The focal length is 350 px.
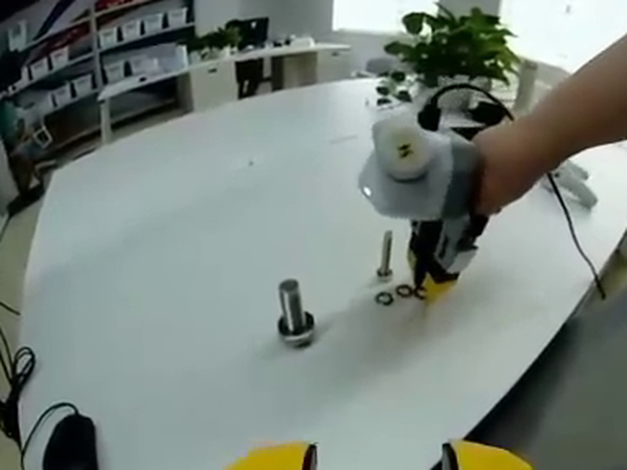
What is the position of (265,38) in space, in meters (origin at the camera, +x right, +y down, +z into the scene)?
(-0.615, -2.201, 3.399)

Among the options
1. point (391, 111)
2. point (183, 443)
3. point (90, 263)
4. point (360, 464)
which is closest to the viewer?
point (360, 464)

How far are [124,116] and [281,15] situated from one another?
2553 mm

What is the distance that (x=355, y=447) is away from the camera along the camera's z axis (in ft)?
0.761

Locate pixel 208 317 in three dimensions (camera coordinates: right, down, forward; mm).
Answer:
(-116, 85, 356)

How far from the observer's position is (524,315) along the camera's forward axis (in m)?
0.322

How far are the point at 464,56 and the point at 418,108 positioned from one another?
8.37 inches

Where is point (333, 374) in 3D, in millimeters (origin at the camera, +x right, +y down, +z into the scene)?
(16, 123, 289)

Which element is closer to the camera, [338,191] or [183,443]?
[183,443]

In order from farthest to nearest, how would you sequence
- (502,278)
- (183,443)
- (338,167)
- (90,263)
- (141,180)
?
1. (141,180)
2. (338,167)
3. (90,263)
4. (502,278)
5. (183,443)

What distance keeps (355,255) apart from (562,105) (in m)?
0.290

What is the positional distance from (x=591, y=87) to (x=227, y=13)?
5.399m

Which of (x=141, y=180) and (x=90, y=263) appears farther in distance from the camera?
(x=141, y=180)

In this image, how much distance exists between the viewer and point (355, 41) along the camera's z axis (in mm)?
3634

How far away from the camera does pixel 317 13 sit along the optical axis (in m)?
3.854

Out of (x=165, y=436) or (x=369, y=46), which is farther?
(x=369, y=46)

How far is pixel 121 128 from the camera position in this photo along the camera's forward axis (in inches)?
156.00

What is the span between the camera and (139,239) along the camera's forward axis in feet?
1.619

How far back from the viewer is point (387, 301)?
0.358 meters

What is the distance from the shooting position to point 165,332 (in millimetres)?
343

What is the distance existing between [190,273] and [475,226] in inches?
13.09

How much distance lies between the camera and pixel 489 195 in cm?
24.4
